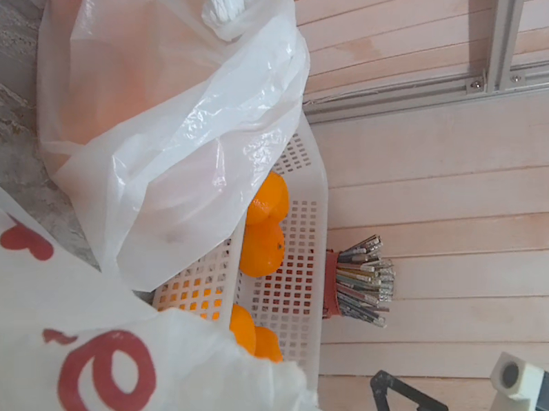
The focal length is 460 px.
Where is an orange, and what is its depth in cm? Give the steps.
Position in the image: (261, 246)
Endpoints: (262, 223), (262, 276)
Apparent span = 276 - 223 = 53 px
Actual span ≈ 6.2 cm
Depth = focal length × actual span / apparent span = 460 × 6.2 / 53 = 53.8 cm
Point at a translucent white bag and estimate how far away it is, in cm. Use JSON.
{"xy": [174, 56], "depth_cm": 29.4}
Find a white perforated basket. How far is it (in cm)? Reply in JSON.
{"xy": [284, 297], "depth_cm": 61.8}
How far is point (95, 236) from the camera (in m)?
0.307
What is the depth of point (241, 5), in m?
0.270
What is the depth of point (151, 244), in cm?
32.3
